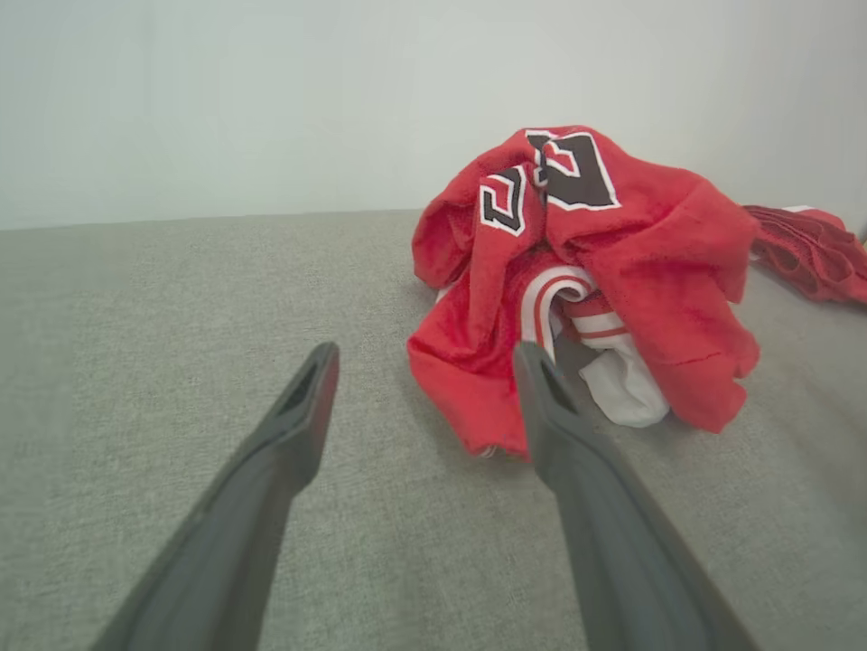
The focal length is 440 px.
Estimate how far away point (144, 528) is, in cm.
16.4
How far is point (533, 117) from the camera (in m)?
0.601
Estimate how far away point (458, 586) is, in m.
0.164
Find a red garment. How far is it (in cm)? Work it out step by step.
Pixel: (806, 247)
Opposite edges: (817, 301), (858, 242)
Size in pixels = sqrt((858 - 817)^2 + (301 - 242)^2) = 72 px
Real size ≈ 5.6 cm
Distance = focal length * real size / size in pixels = 440 * 5.6 / 72 = 34.2 cm
